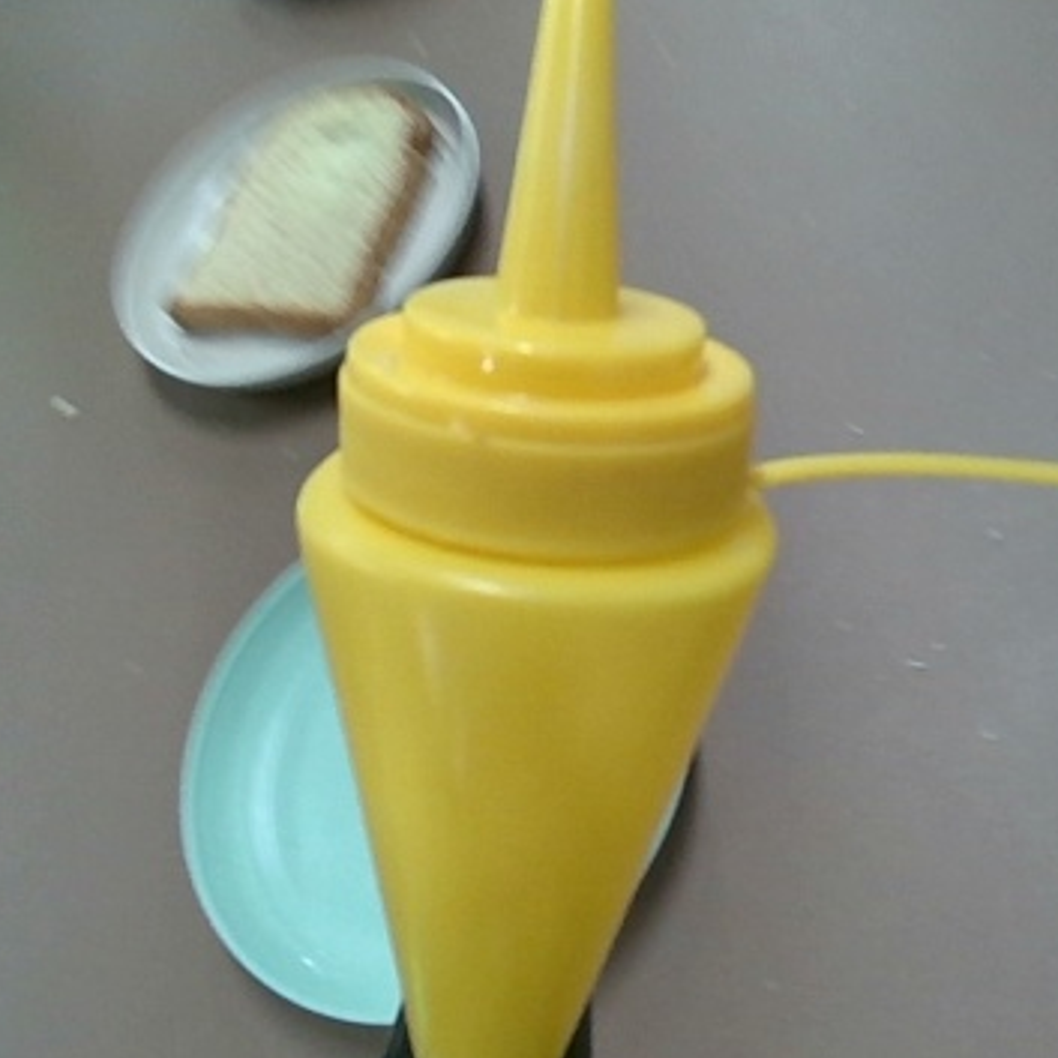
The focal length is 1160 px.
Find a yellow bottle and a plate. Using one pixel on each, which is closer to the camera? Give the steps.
Yellow bottle: at (537, 537), depth ≈ 10.0 cm
Plate: at (166, 232), depth ≈ 61.0 cm
Depths: 10.0 < 61.0
Closer: yellow bottle
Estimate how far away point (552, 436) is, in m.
0.10
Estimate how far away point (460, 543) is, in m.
0.10
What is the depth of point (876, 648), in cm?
40.0
